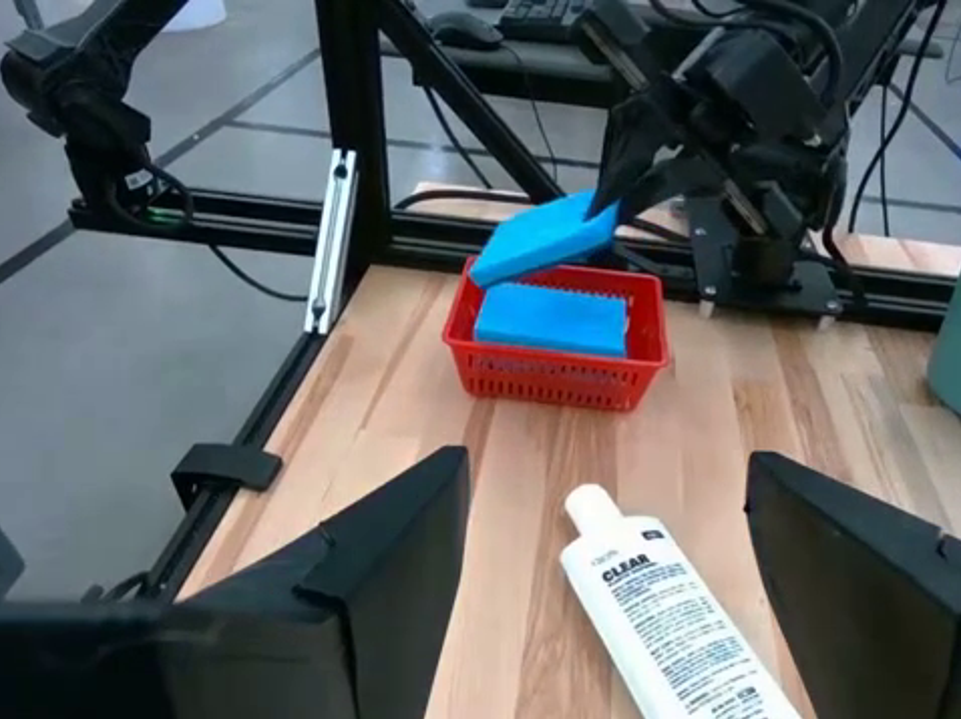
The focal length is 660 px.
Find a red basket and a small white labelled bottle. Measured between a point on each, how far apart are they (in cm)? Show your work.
Red basket: pixel (557, 378), depth: about 45.7 cm
Small white labelled bottle: pixel (688, 663), depth: about 30.4 cm
Difference across the image: about 14.3 cm
Depth difference = 45.7 - 30.4 = 15.3 cm
Total distance = sqrt(difference across the image^2 + depth difference^2) = sqrt(14.3^2 + 15.3^2) = 20.9 cm
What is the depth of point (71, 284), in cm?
196.1
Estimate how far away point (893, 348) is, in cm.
57.0
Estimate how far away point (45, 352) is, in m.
1.722
